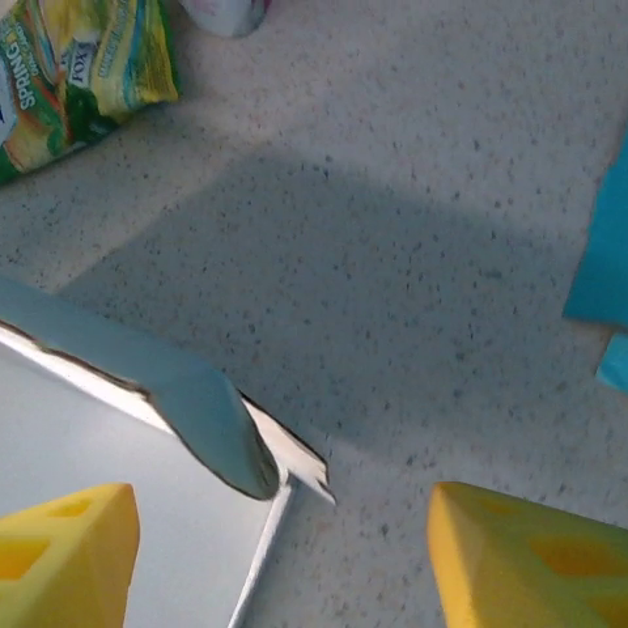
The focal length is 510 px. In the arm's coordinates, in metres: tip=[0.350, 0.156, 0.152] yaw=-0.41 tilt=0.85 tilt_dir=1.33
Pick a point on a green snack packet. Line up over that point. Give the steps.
Green snack packet: pixel (64, 68)
Spot straight below the gripper: (341, 514)
Gap right in the image ~ -0.138 m
Gap up in the image ~ 0.234 m
Image right, in the arm's axes = (cos(yaw), sin(yaw)) = (cos(-0.41), sin(-0.41)) = (0.917, -0.399)
Image up, in the arm's axes = (-sin(yaw), cos(yaw)) = (0.399, 0.917)
Move = gap right * image right + gap up * image up = -0.138 * (0.917, -0.399) + 0.234 * (0.399, 0.917) = (-0.033, 0.270) m
New position = tip + move = (0.350, 0.156) + (-0.033, 0.270) = (0.317, 0.426) m
Distance to move = sqrt((-0.033)**2 + 0.270**2) = 0.272 m
Lined up before moving (within 0.02 m)? 0.272 >= 0.02, so no
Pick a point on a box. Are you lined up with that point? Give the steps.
Box: pixel (29, 399)
Spot straight below the gripper: (341, 514)
Gap right in the image ~ -0.164 m
Gap up in the image ~ 0.059 m
Image right, in the arm's axes = (cos(yaw), sin(yaw)) = (cos(-0.41), sin(-0.41)) = (0.917, -0.399)
Image up, in the arm's axes = (-sin(yaw), cos(yaw)) = (0.399, 0.917)
Move = gap right * image right + gap up * image up = -0.164 * (0.917, -0.399) + 0.059 * (0.399, 0.917) = (-0.127, 0.120) m
New position = tip + move = (0.350, 0.156) + (-0.127, 0.120) = (0.223, 0.276) m
Distance to move = sqrt((-0.127)**2 + 0.120**2) = 0.175 m
Lined up (within 0.02 m)? 0.175 >= 0.02, so no
